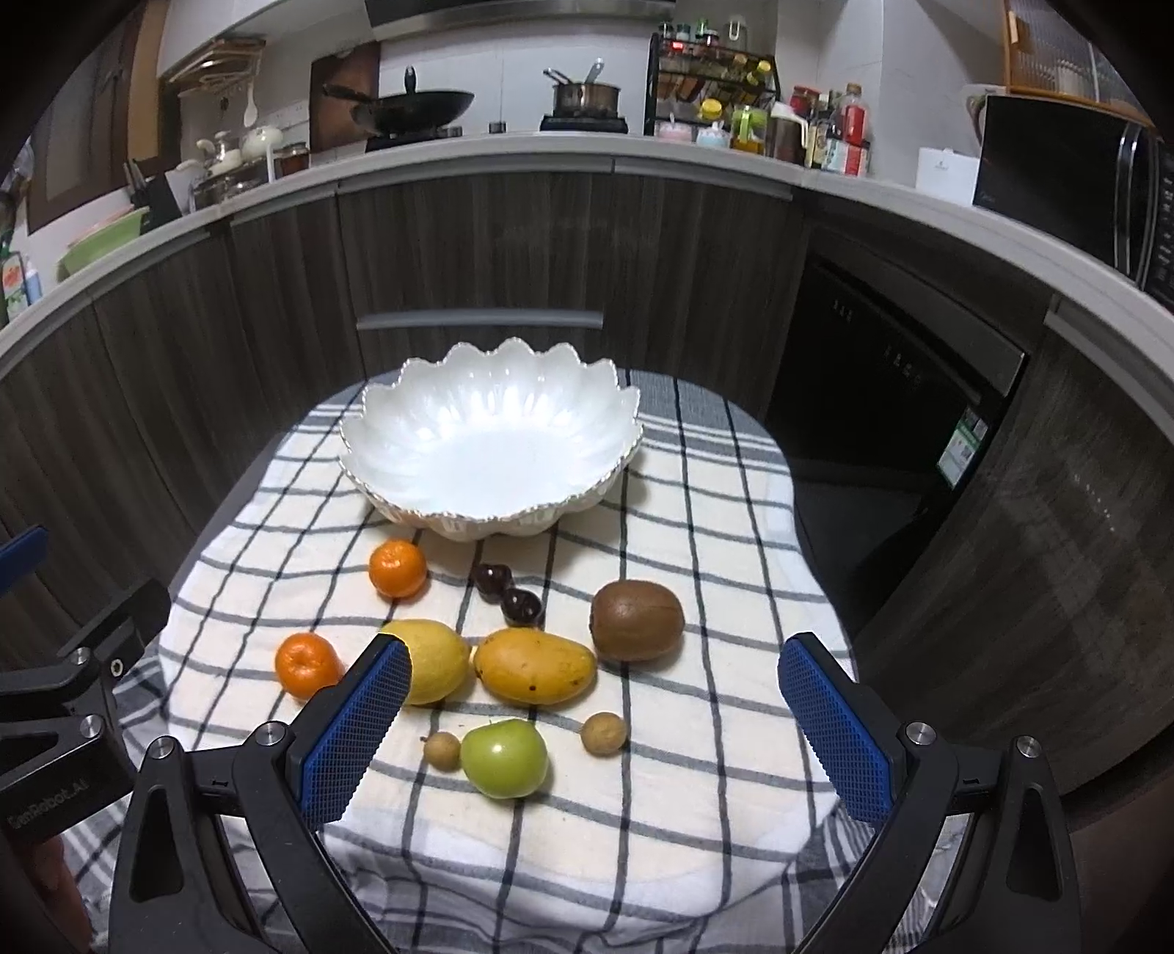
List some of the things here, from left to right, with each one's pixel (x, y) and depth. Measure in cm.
1. yellow lemon: [439, 657]; 24.7 cm
2. small brown longan: [442, 750]; 22.7 cm
3. green apple: [507, 759]; 20.6 cm
4. white scalloped bowl: [512, 439]; 47.5 cm
5. yellow mango: [521, 665]; 25.8 cm
6. small brown longan: [604, 733]; 24.1 cm
7. brown kiwi: [631, 621]; 27.7 cm

